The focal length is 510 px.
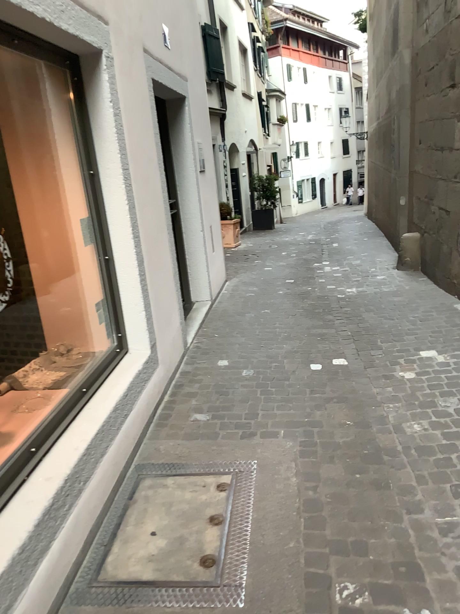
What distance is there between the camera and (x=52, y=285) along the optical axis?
3.02m

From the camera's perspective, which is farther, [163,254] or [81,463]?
[163,254]

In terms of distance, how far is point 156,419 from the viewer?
122 inches

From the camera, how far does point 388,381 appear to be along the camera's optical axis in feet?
11.0

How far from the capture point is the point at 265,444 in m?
2.72

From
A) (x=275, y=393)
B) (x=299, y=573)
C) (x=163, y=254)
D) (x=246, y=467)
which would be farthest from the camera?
(x=163, y=254)

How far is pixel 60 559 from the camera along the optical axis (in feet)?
6.04

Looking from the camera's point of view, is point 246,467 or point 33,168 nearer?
point 246,467

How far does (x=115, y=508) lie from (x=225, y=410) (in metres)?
1.01

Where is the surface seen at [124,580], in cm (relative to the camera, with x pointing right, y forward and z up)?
(-39, 189, -102)

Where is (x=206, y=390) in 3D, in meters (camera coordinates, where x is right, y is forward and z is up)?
(-0.17, 3.45, -0.58)

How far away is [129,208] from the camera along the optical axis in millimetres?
2973

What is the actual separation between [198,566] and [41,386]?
49.0 inches

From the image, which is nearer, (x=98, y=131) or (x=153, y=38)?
(x=98, y=131)

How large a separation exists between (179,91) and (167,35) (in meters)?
0.44

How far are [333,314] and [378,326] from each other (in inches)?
21.6

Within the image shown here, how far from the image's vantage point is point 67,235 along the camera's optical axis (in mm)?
2938

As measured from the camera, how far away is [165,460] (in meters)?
2.64

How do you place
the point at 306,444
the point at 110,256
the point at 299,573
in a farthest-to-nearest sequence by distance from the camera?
1. the point at 110,256
2. the point at 306,444
3. the point at 299,573

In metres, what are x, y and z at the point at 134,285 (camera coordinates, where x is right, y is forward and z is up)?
(-0.58, 3.06, 0.12)

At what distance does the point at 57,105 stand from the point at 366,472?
98.5 inches

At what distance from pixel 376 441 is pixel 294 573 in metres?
1.01

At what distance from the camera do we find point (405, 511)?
2.15 metres
